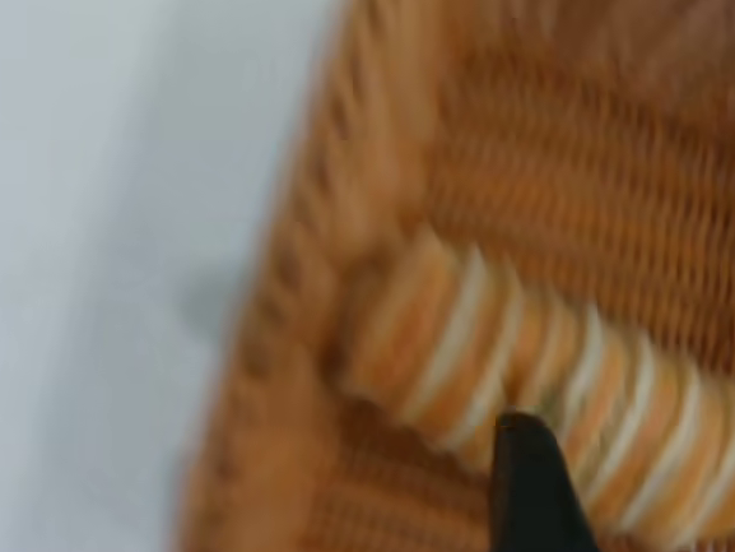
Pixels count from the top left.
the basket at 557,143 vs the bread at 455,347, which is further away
The basket is deeper.
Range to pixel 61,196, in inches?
I'd estimate 12 inches.
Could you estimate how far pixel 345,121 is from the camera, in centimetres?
Pixel 345,121 sits about 23 centimetres away.
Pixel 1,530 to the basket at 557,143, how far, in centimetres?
About 26 centimetres, straight-line.
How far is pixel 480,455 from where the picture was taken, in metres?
Its depth is about 0.26 metres.
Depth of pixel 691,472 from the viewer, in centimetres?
Close to 26 centimetres.
